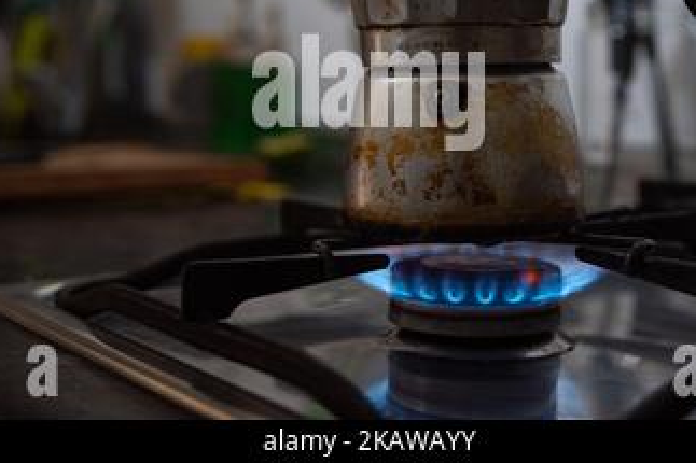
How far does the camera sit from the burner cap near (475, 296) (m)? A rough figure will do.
0.64
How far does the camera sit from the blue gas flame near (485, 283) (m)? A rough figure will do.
0.65
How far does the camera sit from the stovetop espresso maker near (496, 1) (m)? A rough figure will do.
0.69
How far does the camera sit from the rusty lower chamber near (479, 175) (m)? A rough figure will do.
0.67
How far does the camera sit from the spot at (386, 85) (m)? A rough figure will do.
0.70
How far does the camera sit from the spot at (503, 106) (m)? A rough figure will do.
0.68
